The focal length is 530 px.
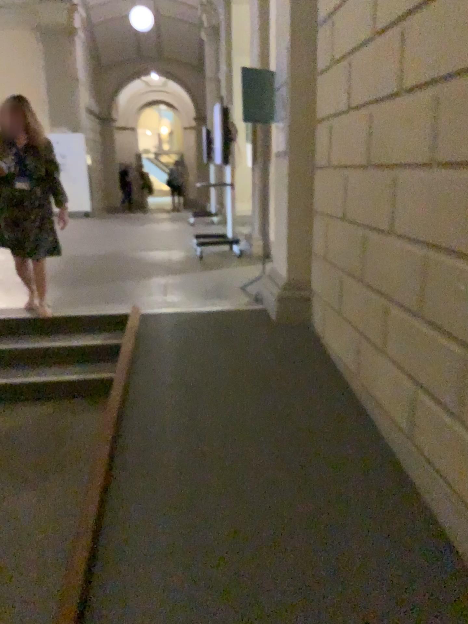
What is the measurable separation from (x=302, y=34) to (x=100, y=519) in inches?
118

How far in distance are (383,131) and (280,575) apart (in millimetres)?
1805

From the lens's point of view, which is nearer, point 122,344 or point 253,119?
point 122,344

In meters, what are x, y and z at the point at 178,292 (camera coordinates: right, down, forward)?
(-0.48, -0.11, 4.57)

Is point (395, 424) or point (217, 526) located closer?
point (217, 526)

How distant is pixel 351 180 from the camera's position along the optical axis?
2.77 m

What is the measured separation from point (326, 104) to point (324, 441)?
1.98 m

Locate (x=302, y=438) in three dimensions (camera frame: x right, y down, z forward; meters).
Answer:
(0.32, 0.62, 2.45)

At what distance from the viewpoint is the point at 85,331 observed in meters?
4.01

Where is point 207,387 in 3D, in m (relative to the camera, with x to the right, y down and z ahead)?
(-0.14, 0.46, 2.92)

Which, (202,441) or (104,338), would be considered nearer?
(202,441)

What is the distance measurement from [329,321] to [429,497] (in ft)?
4.78

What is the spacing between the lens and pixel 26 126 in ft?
12.7

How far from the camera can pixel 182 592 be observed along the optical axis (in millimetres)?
1648

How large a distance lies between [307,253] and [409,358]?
179cm

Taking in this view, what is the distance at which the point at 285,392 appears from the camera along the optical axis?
2.87 metres

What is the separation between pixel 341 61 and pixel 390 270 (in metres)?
1.30

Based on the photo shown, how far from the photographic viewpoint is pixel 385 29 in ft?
7.31

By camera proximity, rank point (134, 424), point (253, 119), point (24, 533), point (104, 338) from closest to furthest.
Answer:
point (24, 533), point (134, 424), point (104, 338), point (253, 119)

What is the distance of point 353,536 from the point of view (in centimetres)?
187

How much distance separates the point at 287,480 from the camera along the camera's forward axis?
2166 mm

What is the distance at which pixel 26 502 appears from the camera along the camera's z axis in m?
2.38

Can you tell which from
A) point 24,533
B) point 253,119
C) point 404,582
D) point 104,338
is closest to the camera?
point 404,582
